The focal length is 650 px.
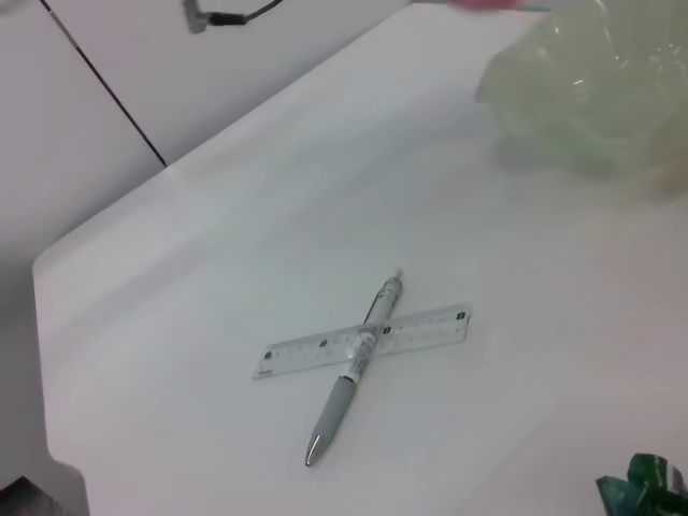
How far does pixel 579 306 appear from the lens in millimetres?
358

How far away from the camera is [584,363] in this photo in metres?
0.329

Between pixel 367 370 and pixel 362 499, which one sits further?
pixel 367 370

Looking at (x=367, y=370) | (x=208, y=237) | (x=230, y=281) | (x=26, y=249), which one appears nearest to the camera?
(x=367, y=370)

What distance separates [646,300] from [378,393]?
153 millimetres

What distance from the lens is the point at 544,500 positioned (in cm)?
28.6

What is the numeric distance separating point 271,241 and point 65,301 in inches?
9.68

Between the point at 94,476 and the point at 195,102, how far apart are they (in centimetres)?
53.8

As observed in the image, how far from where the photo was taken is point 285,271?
52.1cm

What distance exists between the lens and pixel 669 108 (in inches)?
17.91

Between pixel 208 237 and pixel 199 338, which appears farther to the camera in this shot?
pixel 208 237

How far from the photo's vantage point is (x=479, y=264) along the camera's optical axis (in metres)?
0.421

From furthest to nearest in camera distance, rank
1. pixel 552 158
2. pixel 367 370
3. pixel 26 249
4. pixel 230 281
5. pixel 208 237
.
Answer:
pixel 26 249 → pixel 208 237 → pixel 230 281 → pixel 552 158 → pixel 367 370

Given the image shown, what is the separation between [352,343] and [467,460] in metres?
0.123

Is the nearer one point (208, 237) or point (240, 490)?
point (240, 490)

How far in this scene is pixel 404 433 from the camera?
13.62 inches

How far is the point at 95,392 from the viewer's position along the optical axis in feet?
1.673

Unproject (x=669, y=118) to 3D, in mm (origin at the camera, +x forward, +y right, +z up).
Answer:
(359, 173, 77)

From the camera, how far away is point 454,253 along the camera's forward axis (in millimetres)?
443

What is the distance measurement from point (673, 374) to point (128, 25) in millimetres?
710

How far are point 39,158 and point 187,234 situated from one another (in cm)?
25.7

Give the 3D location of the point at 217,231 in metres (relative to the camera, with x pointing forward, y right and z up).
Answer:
(0.630, -0.129, 0.027)

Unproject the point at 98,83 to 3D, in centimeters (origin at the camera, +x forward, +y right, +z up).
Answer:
(79.2, -30.5, 21.2)
